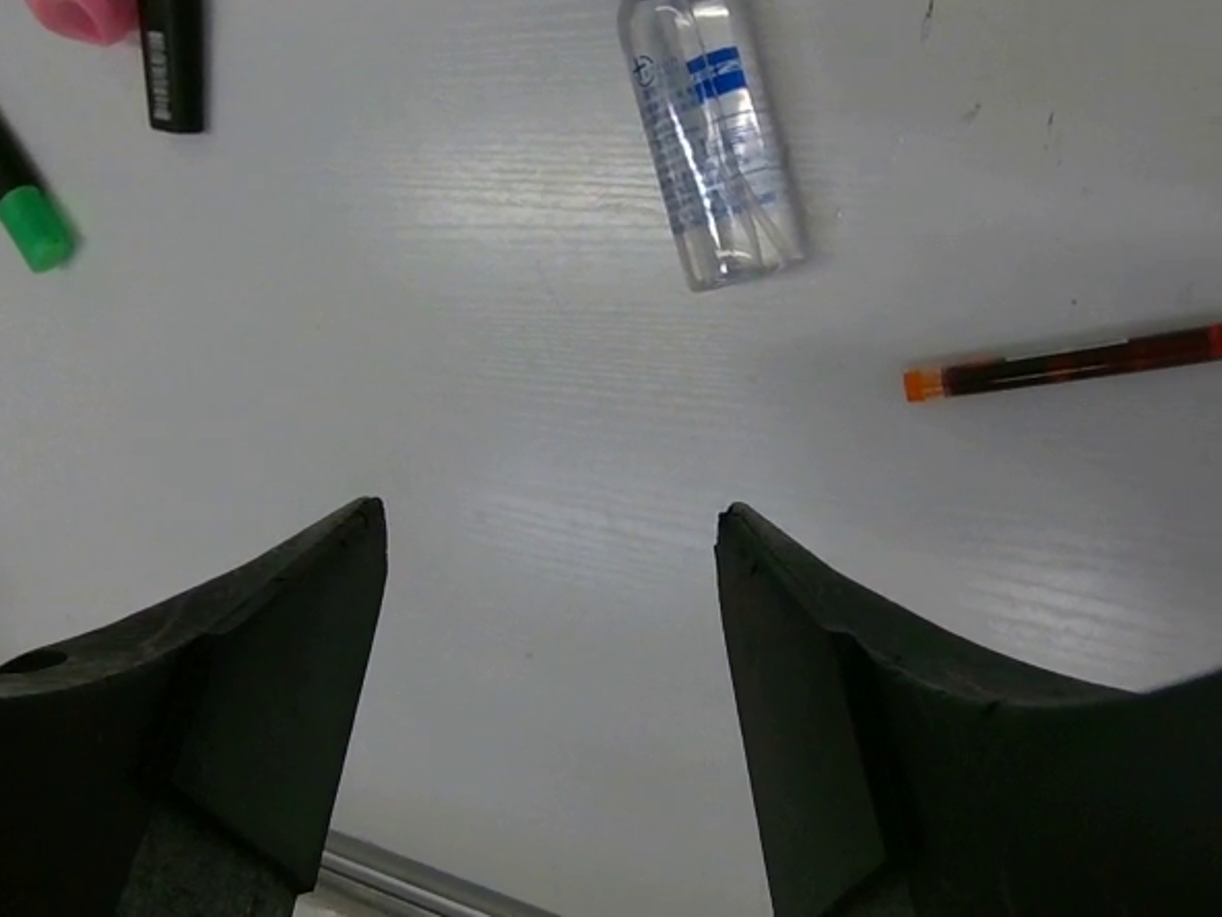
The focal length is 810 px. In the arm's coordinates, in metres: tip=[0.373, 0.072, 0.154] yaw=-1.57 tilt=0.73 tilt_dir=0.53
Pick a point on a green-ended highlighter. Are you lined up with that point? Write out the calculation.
Green-ended highlighter: at (5, 172)
Going straight down, the gripper lands at: (735, 379)
Gap right in the image ≈ -0.343 m
Gap up in the image ≈ 0.070 m
Image right, in the arm's axes = (cos(yaw), sin(yaw)) = (cos(-1.57), sin(-1.57)) = (0.001, -1.000)
Image up, in the arm's axes = (-sin(yaw), cos(yaw)) = (1.000, 0.001)
Move = gap right × image right + gap up × image up = -0.343 × (0.001, -1.000) + 0.070 × (1.000, 0.001) = (0.070, 0.343) m
New position = tip + move = (0.373, 0.072) + (0.070, 0.343) = (0.443, 0.415) m
Length of the move = √(0.070² + 0.343²) = 0.350 m
Lined up (within 0.02 m)? 0.350 ≥ 0.02, so no
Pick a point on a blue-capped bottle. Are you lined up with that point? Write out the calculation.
Blue-capped bottle: at (729, 195)
Going straight down, the gripper lands at: (735, 379)
Gap right in the image ≈ 0.001 m
Gap up in the image ≈ 0.059 m
Image right, in the arm's axes = (cos(yaw), sin(yaw)) = (cos(-1.57), sin(-1.57)) = (0.001, -1.000)
Image up, in the arm's axes = (-sin(yaw), cos(yaw)) = (1.000, 0.001)
Move = gap right × image right + gap up × image up = 0.001 × (0.001, -1.000) + 0.059 × (1.000, 0.001) = (0.059, -0.001) m
New position = tip + move = (0.373, 0.072) + (0.059, -0.001) = (0.432, 0.071) m
Length of the move = √(0.059² + (-0.001)²) = 0.059 m
Lined up (within 0.02 m)? 0.059 ≥ 0.02, so no
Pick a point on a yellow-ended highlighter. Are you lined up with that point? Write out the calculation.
Yellow-ended highlighter: at (186, 102)
Going straight down, the gripper lands at: (735, 379)
Gap right in the image ≈ -0.225 m
Gap up in the image ≈ 0.095 m
Image right, in the arm's axes = (cos(yaw), sin(yaw)) = (cos(-1.57), sin(-1.57)) = (0.001, -1.000)
Image up, in the arm's axes = (-sin(yaw), cos(yaw)) = (1.000, 0.001)
Move = gap right × image right + gap up × image up = -0.225 × (0.001, -1.000) + 0.095 × (1.000, 0.001) = (0.095, 0.225) m
New position = tip + move = (0.373, 0.072) + (0.095, 0.225) = (0.468, 0.297) m
Length of the move = √(0.095² + 0.225²) = 0.244 m
Lined up (within 0.02 m)? 0.244 ≥ 0.02, so no
